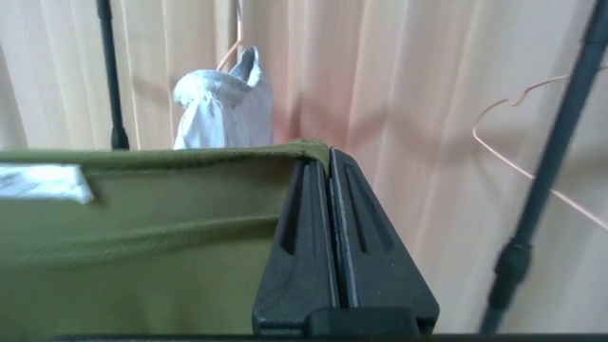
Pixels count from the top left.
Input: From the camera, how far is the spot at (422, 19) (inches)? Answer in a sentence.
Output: From the viewpoint of this photo, the spot at (422, 19) is 19.3 inches away.
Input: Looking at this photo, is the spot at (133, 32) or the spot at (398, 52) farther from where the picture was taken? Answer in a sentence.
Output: For the spot at (133, 32) versus the spot at (398, 52), the deeper object is the spot at (133, 32).
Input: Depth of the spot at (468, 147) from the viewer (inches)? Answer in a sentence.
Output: Judging by eye, the spot at (468, 147) is 21.0 inches from the camera.
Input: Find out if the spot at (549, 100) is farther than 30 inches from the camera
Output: No.
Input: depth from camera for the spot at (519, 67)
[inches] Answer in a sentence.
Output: Relative to the camera, the spot at (519, 67) sits at a depth of 18.3 inches.
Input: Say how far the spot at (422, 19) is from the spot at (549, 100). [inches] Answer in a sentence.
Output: The direct distance between the spot at (422, 19) and the spot at (549, 100) works out to 9.2 inches.
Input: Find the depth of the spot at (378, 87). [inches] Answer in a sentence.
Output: The spot at (378, 87) is at a depth of 21.7 inches.
